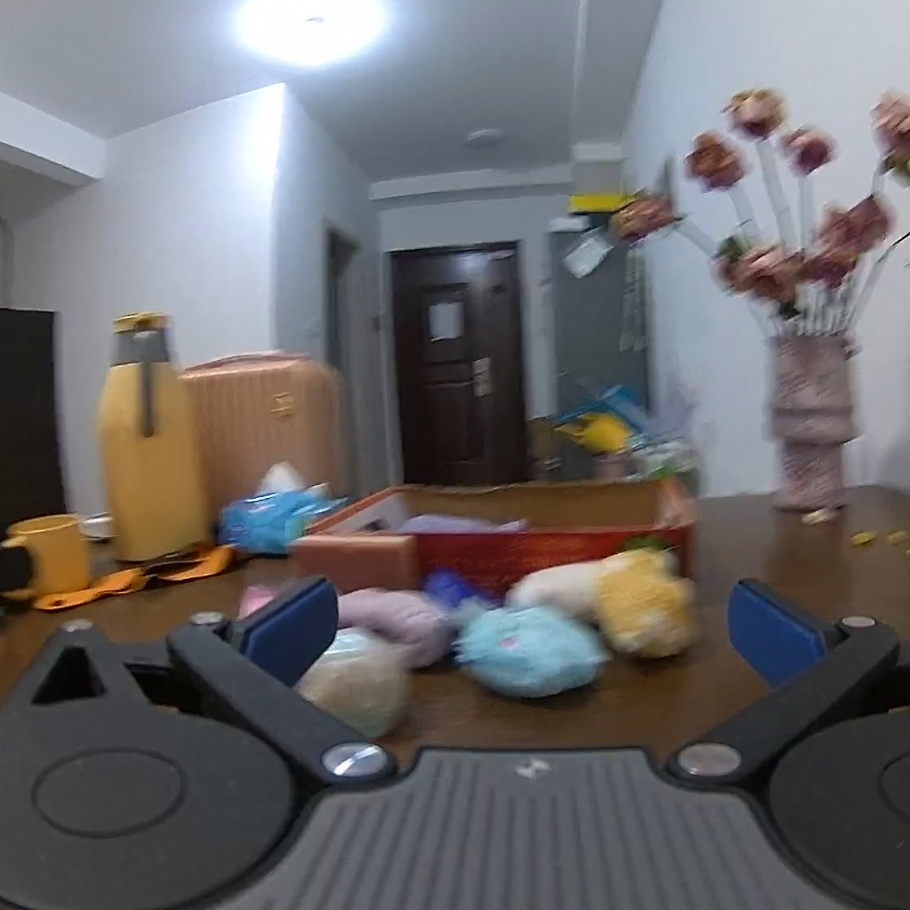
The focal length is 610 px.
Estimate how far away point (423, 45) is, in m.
2.694
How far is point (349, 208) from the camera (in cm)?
420.8
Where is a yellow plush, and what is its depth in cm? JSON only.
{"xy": [644, 604], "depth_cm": 38.5}
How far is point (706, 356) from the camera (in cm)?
219.4
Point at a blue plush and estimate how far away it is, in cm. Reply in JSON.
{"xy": [531, 651], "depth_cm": 34.8}
